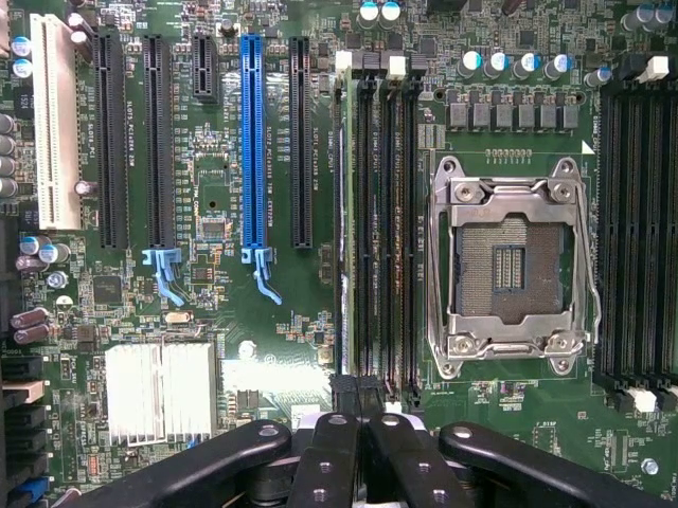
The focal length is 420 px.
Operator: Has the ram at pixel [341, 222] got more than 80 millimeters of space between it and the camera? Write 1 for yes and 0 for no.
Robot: 1
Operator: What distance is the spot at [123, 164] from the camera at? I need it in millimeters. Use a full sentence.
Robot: The distance between the lens and the spot at [123, 164] is 183 millimeters.
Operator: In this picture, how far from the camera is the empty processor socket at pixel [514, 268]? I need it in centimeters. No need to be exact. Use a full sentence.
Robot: The depth of the empty processor socket at pixel [514, 268] is 20 centimeters.
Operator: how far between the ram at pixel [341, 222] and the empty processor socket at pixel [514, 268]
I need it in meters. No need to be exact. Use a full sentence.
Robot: As the crow flies, the ram at pixel [341, 222] to the empty processor socket at pixel [514, 268] is 0.08 meters.
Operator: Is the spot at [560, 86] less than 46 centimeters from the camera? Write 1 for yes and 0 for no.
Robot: 1
